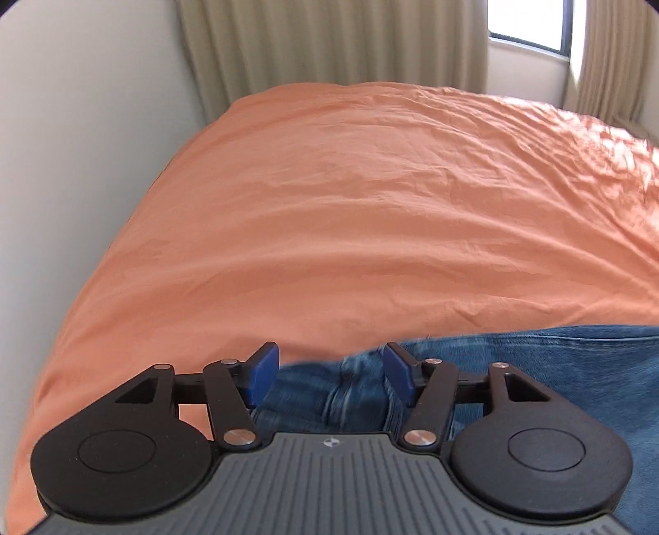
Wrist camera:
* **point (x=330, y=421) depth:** 0.187m
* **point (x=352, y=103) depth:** 0.620m
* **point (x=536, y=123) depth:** 0.571m
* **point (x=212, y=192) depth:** 0.392m
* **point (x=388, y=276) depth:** 0.289m
